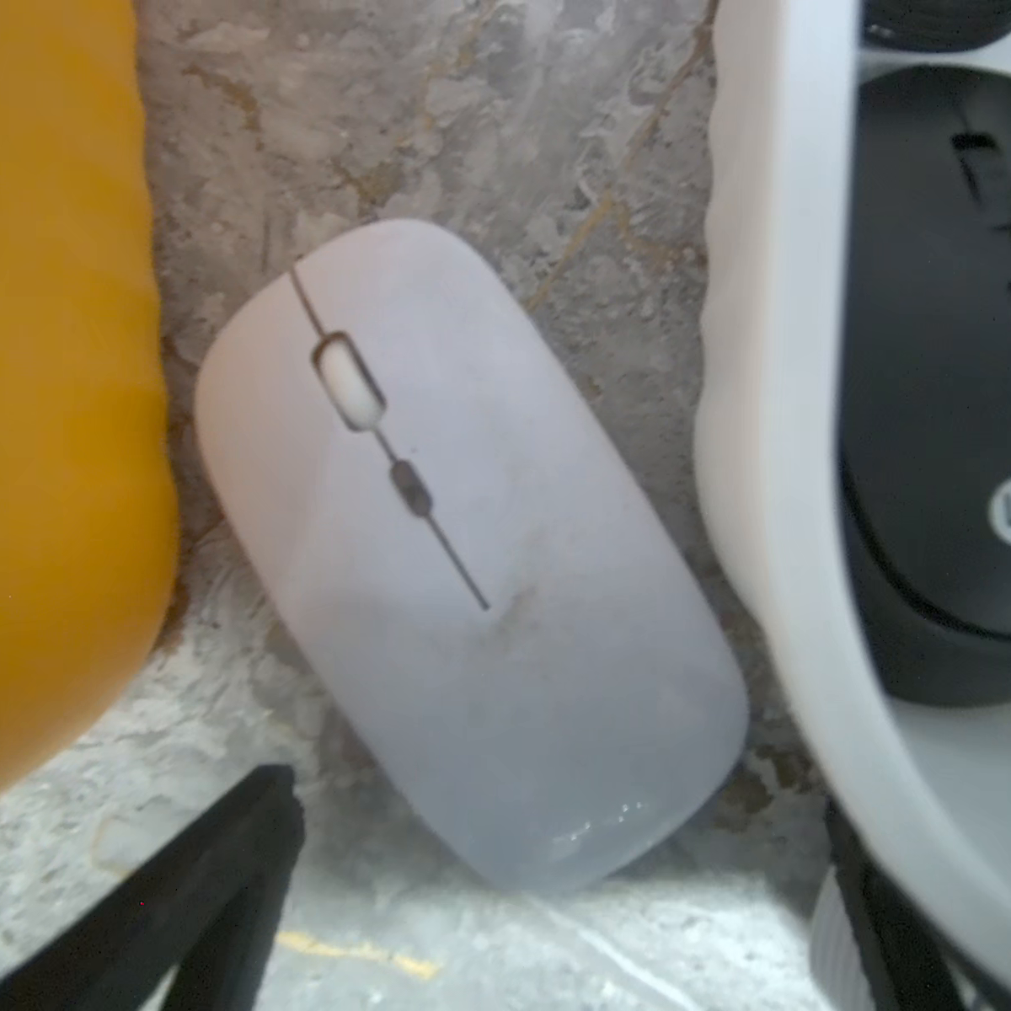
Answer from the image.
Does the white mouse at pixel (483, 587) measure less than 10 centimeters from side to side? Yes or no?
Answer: yes
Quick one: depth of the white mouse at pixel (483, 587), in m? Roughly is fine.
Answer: approx. 0.10 meters
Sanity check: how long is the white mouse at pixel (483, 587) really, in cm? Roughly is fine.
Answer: approx. 12 centimeters
